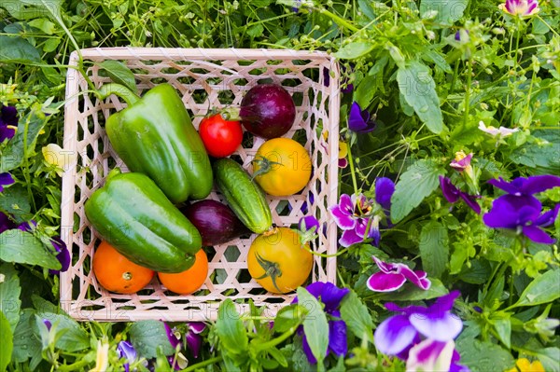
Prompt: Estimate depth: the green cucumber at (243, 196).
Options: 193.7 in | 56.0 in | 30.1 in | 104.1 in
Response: 30.1 in

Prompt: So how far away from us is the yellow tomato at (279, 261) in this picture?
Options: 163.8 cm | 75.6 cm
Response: 75.6 cm

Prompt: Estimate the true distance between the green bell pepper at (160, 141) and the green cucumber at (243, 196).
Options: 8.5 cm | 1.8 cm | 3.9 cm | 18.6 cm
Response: 8.5 cm

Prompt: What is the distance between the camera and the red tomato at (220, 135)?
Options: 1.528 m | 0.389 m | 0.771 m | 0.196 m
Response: 0.771 m

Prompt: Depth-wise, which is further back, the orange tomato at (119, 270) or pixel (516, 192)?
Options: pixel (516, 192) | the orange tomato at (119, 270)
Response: the orange tomato at (119, 270)

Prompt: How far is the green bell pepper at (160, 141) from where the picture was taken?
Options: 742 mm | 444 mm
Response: 742 mm

